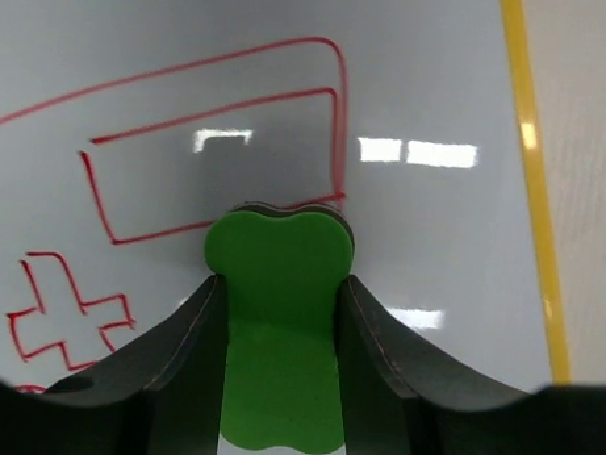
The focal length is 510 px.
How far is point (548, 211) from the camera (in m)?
0.16
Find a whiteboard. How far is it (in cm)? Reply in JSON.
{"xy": [124, 71], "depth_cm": 15.1}
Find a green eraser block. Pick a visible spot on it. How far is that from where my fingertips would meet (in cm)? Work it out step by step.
Where the fingertips would meet: at (280, 289), depth ≈ 14.9 cm
Green eraser block: at (281, 262), depth ≈ 14.7 cm
Forward = object depth − fingertip depth = 14.7 − 14.9 = -0.2 cm
Right of the fingertips ≈ 0.0 cm
Down from the fingertips ≈ -0.8 cm
Distance = √(forward² + right² + down²) = √((-0.2)² + 0.0² + (-0.8)²) = 0.8 cm
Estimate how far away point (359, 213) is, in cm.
16.2
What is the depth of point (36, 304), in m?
0.17
